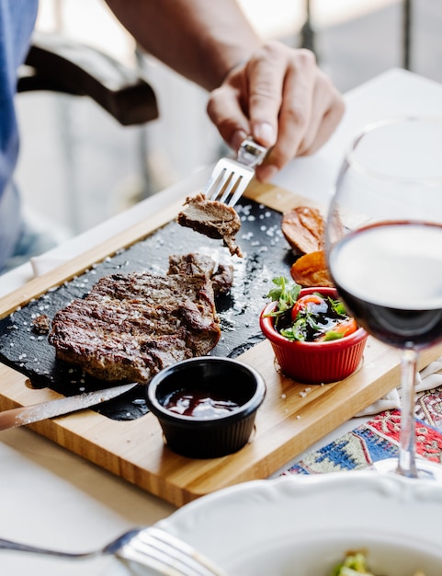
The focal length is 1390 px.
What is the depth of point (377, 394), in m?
0.970
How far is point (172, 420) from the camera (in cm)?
89.2
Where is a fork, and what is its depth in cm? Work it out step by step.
Location: (234, 173)
Opposite edges: (212, 200), (258, 144)
Span in the image = sqrt((258 - 212)**2 + (200 - 144)**2) = 72 px
Actual span ~ 5.8 cm
Distance = focal length * actual span / span in the image = 1390 * 5.8 / 72 = 112.0 cm
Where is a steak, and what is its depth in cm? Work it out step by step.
Location: (139, 323)
Opposite edges: (56, 349), (212, 301)
Span in the image = sqrt((212 - 56)**2 + (349 - 301)**2) = 163 px
Actual span ~ 11.9 cm
Distance = focal length * actual span / span in the image = 1390 * 11.9 / 163 = 101.5 cm
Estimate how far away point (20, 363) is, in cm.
102.0
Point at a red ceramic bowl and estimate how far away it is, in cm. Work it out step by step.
Location: (314, 352)
Opposite edges: (261, 328), (358, 364)
Span in the image = sqrt((358 - 261)**2 + (364 - 328)**2) = 103 px
Actual span ~ 7.2 cm
Distance = focal length * actual span / span in the image = 1390 * 7.2 / 103 = 97.2 cm
